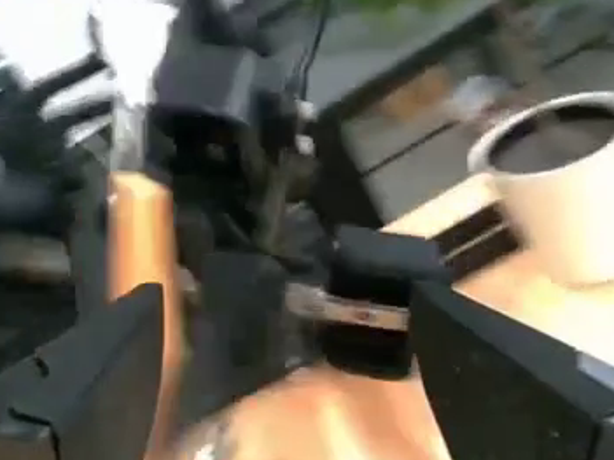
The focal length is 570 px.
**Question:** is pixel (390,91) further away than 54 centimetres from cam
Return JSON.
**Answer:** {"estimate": true}

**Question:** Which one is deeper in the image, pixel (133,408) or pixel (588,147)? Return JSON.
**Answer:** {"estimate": "pixel (588,147)"}

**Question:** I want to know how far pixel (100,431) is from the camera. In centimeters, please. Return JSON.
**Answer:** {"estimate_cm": 6.9}

